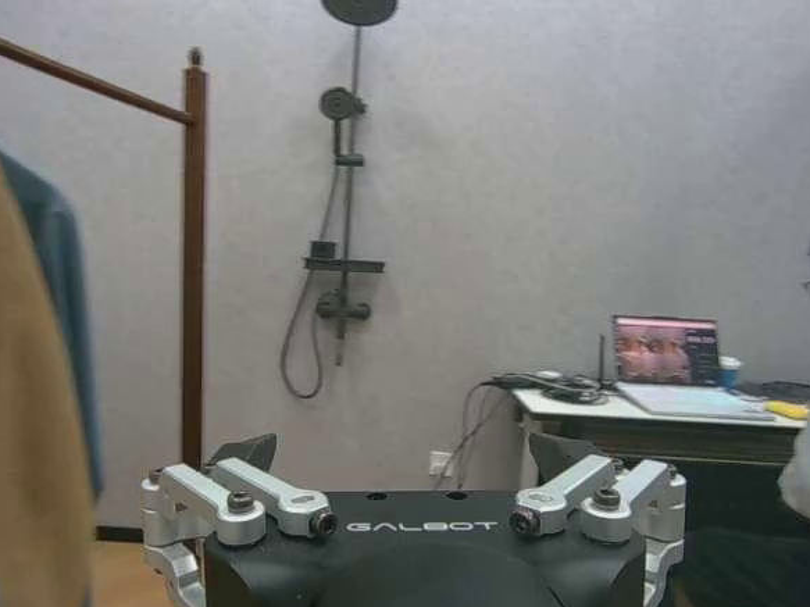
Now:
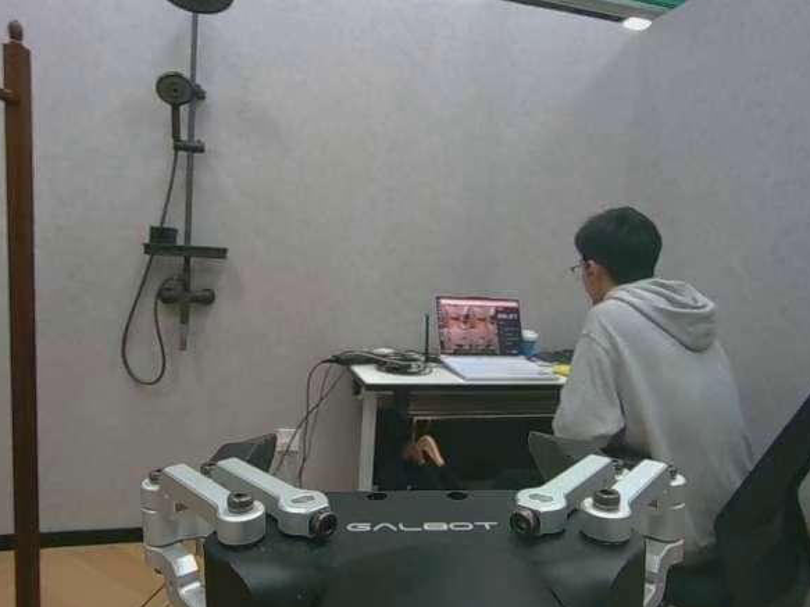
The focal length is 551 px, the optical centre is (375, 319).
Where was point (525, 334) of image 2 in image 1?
[724, 361]
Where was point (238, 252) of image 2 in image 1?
[395, 266]
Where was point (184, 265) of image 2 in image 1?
[341, 280]
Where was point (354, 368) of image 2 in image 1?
[517, 393]
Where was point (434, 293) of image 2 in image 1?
[610, 312]
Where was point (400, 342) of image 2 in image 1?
[569, 365]
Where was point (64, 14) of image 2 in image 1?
[239, 43]
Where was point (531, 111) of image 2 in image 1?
[734, 98]
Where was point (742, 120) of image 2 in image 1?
out of view
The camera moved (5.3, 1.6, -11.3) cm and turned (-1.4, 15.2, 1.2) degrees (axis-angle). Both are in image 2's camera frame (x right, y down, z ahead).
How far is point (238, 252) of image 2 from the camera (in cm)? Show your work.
Same point in image 1: (395, 266)
Lens distortion: small
With the camera's turn undone = (395, 266) rotated by (1.4, -15.2, -1.2) degrees = (245, 252)
Shift in x = 245 - 238 = 7 px, too small to triangulate
Estimated depth: about 204.9 cm
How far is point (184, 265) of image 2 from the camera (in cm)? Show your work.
Same point in image 1: (341, 280)
Lens distortion: small
With the camera's turn undone = (341, 280) rotated by (1.4, -15.2, -1.2) degrees = (187, 266)
Shift in x = 187 - 184 = 3 px, too small to triangulate
Estimated depth: about 195.2 cm
